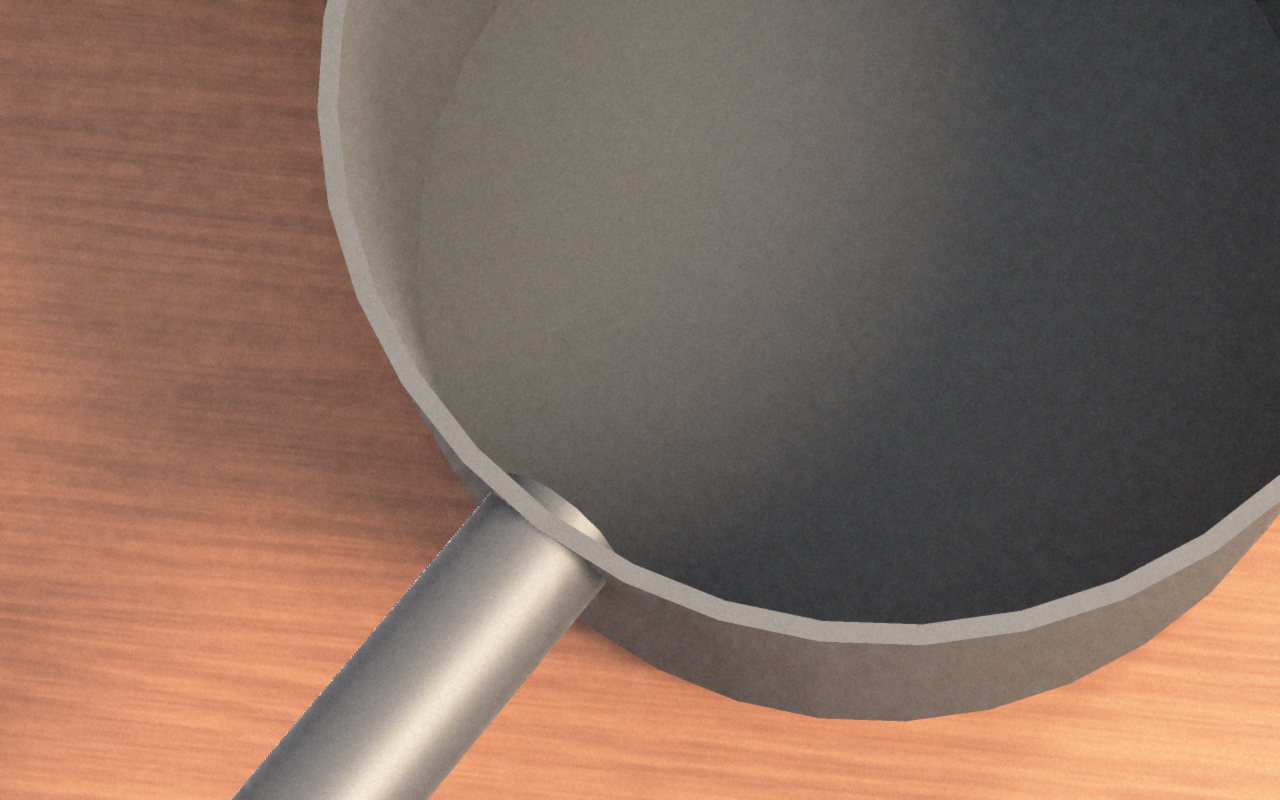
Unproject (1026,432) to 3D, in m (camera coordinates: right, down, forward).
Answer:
(0.066, 0.006, 0.619)

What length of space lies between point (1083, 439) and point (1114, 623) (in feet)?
0.248

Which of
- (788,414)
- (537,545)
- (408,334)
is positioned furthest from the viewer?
(788,414)

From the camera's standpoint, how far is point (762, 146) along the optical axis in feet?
2.076

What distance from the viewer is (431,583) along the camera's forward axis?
525mm

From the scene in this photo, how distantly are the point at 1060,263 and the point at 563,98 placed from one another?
0.091 meters

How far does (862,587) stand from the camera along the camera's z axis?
614mm

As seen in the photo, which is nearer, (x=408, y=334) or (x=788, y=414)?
(x=408, y=334)

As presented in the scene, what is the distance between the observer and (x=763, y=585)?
2.018ft

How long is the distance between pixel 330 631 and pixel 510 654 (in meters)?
0.104

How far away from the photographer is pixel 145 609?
623 millimetres

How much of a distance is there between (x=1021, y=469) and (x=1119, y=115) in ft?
0.214

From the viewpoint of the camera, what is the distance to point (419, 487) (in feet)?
2.053

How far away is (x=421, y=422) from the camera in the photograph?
2.061 ft

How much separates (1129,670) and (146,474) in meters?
0.172

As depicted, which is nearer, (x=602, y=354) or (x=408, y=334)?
(x=408, y=334)

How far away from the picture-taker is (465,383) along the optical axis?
625mm

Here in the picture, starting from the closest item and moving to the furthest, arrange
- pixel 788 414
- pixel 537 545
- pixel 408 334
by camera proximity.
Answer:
pixel 537 545 < pixel 408 334 < pixel 788 414

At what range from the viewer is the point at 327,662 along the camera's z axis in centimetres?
61.9

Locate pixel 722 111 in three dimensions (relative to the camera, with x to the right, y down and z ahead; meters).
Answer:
(0.014, -0.050, 0.634)

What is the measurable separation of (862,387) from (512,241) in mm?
66

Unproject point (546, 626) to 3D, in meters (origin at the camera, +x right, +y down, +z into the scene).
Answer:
(-0.014, 0.033, 0.526)
